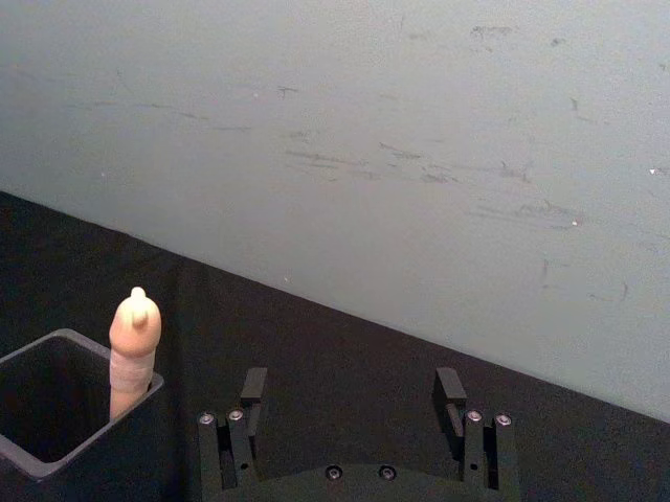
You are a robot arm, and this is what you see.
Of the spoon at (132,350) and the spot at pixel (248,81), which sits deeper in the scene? I think the spot at pixel (248,81).
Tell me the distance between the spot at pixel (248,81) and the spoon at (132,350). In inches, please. Roughly 13.2 inches.
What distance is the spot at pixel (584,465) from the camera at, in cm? Roughly 30.8 centimetres.
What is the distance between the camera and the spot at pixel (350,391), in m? Roughly 0.350 metres from the viewpoint.
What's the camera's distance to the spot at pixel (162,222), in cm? Estimated at 53.4 centimetres.
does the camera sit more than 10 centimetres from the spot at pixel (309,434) Yes
